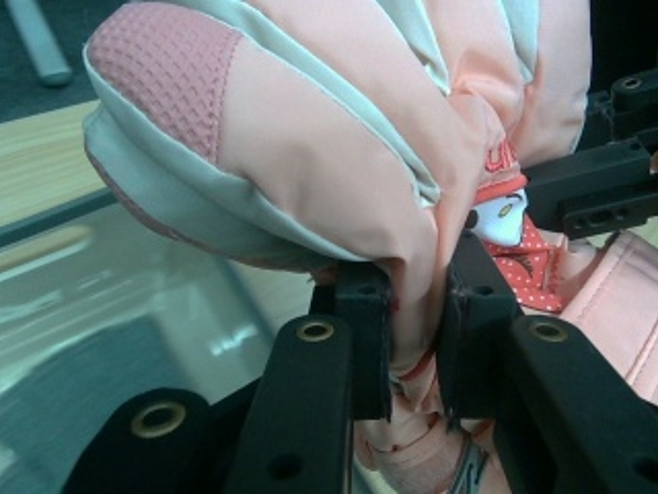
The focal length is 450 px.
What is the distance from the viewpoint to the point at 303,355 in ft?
0.218

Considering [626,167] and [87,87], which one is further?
[87,87]

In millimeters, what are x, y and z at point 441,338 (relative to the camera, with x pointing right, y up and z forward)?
(22, -18, 87)

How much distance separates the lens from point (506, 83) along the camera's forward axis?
94mm

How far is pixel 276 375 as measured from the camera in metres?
0.062

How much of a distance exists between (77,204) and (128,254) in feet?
0.194

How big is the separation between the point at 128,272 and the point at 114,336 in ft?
0.142

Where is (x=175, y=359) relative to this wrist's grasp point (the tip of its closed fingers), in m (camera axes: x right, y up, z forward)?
(-0.119, -0.066, 0.189)

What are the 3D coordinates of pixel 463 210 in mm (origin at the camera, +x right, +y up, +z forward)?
(28, 7, 90)

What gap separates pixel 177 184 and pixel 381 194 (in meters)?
0.036

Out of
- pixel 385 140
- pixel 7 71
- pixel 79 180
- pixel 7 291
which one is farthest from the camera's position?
pixel 7 71

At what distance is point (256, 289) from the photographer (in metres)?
0.335

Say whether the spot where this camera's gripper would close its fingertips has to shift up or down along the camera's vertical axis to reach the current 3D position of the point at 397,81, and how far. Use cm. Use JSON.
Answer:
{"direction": "up", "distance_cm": 3.8}

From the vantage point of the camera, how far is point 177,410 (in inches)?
2.40

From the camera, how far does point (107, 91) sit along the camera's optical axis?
7.4 cm

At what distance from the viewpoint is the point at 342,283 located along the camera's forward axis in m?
0.084

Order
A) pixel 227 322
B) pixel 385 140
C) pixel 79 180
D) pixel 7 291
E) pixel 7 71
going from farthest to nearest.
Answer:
pixel 7 71 > pixel 79 180 > pixel 227 322 > pixel 7 291 > pixel 385 140

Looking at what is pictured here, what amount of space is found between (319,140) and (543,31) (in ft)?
0.186

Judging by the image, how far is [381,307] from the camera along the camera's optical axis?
0.261ft

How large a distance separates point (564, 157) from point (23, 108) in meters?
1.388

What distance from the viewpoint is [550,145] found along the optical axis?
0.105 meters

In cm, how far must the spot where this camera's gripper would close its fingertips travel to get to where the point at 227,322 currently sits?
23.0

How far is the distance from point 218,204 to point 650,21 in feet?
0.495

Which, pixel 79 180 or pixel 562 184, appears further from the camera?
pixel 79 180

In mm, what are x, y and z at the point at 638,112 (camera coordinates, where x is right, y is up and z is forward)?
(89, 39, 121)

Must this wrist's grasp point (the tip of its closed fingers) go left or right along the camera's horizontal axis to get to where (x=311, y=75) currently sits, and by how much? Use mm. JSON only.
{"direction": "left", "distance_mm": 22}

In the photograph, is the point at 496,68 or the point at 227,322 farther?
the point at 227,322
